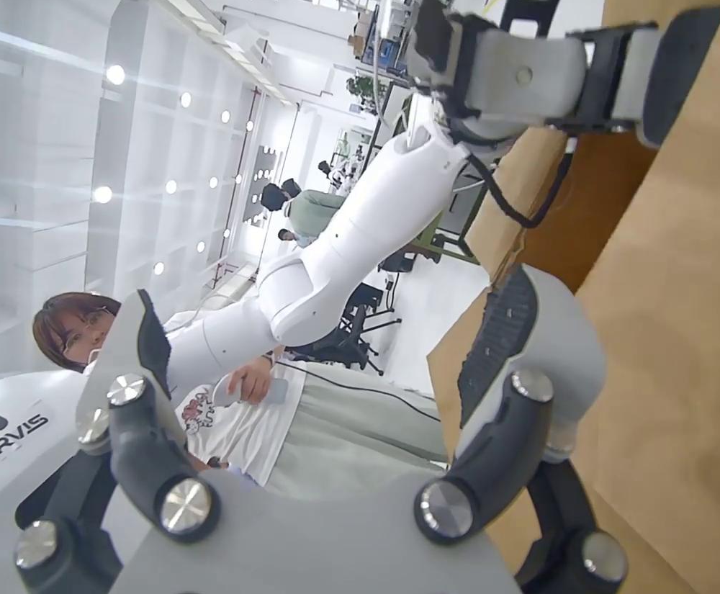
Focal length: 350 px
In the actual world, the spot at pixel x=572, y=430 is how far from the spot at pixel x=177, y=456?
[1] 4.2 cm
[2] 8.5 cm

[2] 8.5 cm

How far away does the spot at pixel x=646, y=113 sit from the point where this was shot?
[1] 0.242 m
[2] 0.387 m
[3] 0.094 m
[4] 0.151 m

[4] 0.151 m

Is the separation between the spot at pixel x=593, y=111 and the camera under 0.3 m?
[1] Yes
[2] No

[1] Yes

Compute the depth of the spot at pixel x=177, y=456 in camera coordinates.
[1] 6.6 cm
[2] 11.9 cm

[1] 6.6 cm

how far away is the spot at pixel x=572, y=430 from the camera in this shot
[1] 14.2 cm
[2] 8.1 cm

[2] 8.1 cm

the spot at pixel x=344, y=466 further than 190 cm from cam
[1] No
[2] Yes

[1] No

